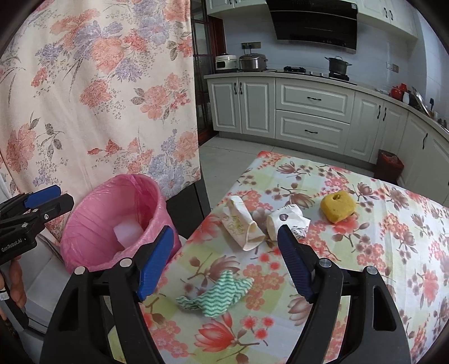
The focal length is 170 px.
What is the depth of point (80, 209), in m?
0.285
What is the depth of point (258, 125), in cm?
172.8
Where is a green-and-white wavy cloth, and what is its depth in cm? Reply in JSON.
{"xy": [216, 294], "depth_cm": 18.6}
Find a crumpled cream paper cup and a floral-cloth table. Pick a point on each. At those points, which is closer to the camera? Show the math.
Crumpled cream paper cup: pixel (241, 226), depth ≈ 26.5 cm
Floral-cloth table: pixel (351, 252), depth ≈ 22.5 cm
Depths: 22.5 < 26.5
Closer: floral-cloth table
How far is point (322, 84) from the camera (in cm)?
113.2
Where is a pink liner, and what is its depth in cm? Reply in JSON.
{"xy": [112, 221], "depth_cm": 37.1}
